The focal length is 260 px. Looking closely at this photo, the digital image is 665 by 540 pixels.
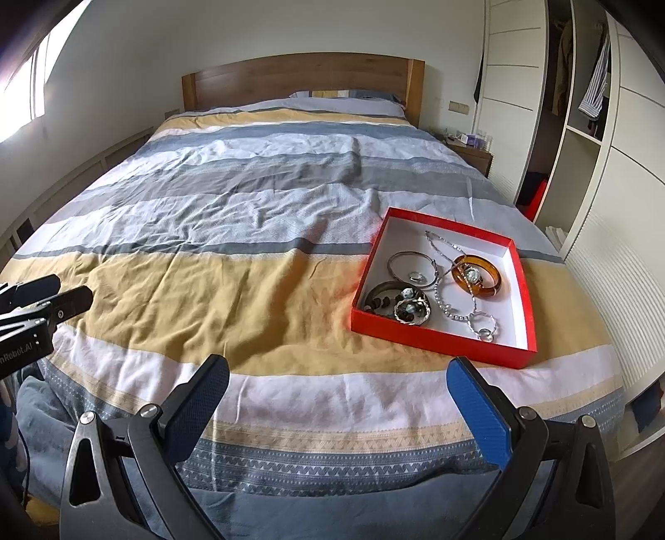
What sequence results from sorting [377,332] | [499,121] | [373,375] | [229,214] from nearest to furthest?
[373,375] → [377,332] → [229,214] → [499,121]

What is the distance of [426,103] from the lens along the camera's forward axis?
1.518 m

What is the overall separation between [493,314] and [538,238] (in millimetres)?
273

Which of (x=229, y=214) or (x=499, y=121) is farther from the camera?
(x=499, y=121)

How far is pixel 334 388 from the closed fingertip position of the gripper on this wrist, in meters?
0.097

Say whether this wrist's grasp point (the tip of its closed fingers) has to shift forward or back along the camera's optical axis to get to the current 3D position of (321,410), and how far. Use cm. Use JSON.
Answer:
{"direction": "forward", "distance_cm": 6.8}

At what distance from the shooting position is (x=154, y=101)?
1373mm

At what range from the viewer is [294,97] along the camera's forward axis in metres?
1.313

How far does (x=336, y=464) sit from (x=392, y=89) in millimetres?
2020

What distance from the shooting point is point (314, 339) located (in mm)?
260

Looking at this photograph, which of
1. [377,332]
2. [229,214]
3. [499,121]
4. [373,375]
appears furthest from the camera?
[499,121]

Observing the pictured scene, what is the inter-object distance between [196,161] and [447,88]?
1.844m

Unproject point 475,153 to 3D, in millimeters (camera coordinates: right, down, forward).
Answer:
(944, -899, 1422)

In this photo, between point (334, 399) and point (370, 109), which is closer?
point (334, 399)

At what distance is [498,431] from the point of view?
58 millimetres

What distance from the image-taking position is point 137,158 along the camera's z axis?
922mm

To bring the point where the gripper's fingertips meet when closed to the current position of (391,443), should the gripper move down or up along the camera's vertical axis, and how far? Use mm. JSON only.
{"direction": "down", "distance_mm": 94}

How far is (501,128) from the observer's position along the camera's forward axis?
1.223 m

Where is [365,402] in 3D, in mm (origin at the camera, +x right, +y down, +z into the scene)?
(23, 102, 201)

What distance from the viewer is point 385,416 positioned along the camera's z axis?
193 mm

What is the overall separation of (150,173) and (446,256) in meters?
0.936

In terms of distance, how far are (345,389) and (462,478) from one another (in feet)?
0.440

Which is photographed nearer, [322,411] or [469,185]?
[322,411]

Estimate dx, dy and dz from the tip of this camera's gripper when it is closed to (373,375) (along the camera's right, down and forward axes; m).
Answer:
(0.030, 0.046, 0.088)

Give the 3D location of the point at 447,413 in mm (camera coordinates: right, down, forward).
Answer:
(96, 114, 191)

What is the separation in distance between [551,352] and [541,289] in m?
0.110

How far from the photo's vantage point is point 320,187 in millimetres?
477
